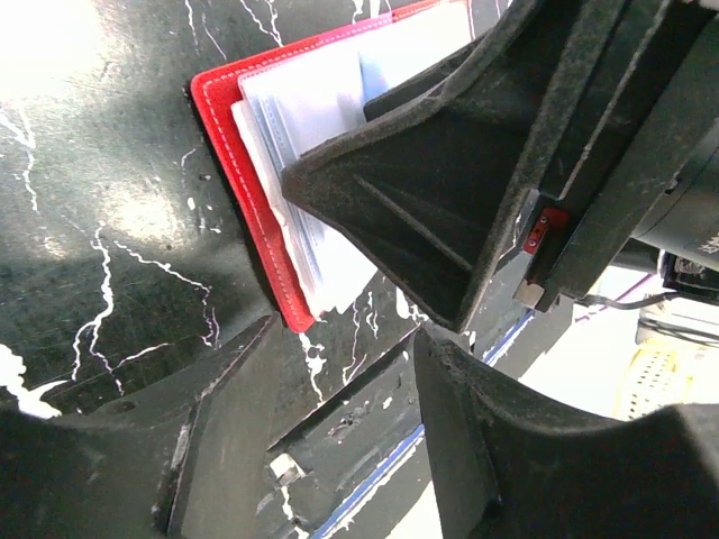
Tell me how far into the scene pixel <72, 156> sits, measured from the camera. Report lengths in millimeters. 121 millimeters.
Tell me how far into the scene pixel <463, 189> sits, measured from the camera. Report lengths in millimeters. 112 millimeters.
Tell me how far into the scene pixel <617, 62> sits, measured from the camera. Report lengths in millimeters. 67 millimeters.
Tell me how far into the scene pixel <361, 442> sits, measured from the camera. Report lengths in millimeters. 248 millimeters.
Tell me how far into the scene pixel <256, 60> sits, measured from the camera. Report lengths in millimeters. 152 millimeters.
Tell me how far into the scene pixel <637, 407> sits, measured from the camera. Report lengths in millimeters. 663 millimeters.
